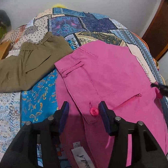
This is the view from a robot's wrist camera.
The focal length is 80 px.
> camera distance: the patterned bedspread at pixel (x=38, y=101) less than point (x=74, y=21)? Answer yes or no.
yes
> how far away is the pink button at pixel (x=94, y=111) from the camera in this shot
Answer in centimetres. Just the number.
10.7
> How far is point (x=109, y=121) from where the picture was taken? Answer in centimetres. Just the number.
7.3
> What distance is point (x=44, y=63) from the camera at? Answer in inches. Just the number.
8.5
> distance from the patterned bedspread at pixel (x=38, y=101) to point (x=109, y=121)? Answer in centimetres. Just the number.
14.2
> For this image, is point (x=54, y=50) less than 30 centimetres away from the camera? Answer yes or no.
yes
